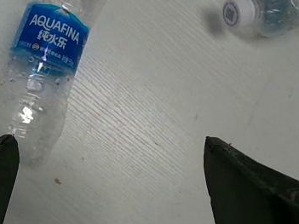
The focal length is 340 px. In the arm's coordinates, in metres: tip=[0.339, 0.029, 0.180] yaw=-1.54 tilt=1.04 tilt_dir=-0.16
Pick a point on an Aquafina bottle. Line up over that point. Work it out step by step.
Aquafina bottle: pixel (49, 44)
Going straight down, the gripper lands at: (61, 145)
Offset right in the image ≈ -0.019 m
Offset up in the image ≈ 0.077 m
Image right, in the arm's axes = (cos(yaw), sin(yaw)) = (cos(-1.54), sin(-1.54)) = (0.031, -1.000)
Image up, in the arm's axes = (-sin(yaw), cos(yaw)) = (1.000, 0.031)
Move = offset right · image right + offset up · image up = -0.019 · (0.031, -1.000) + 0.077 · (1.000, 0.031) = (0.076, 0.021) m
New position = tip + move = (0.339, 0.029) + (0.076, 0.021) = (0.415, 0.050) m
Length of the move = √(0.076² + 0.021²) = 0.079 m
Lined up to begin with (within 0.02 m)? 0.079 ≥ 0.02, so no
